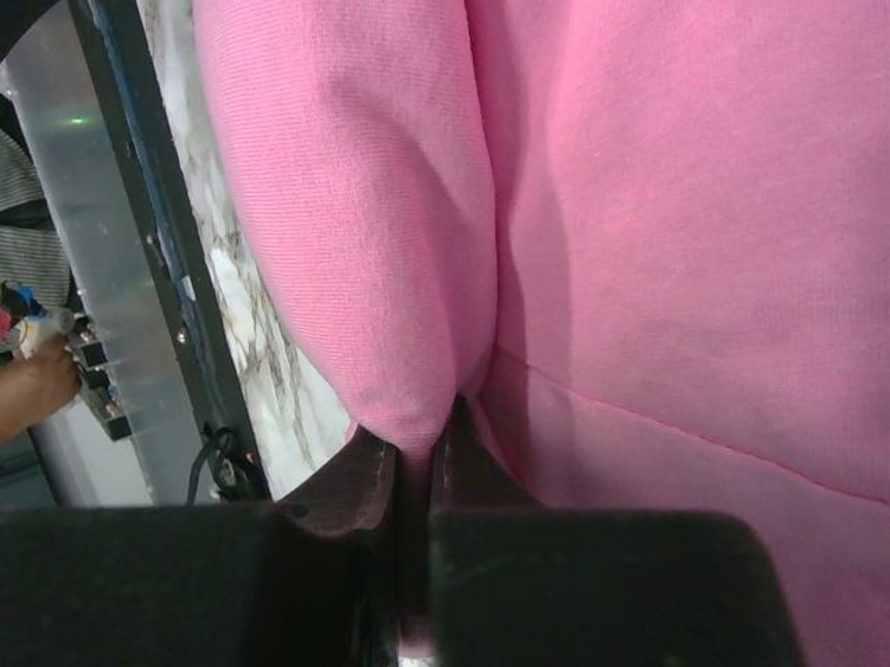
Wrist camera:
* **lateral correction for the t-shirt at (668, 207):** right
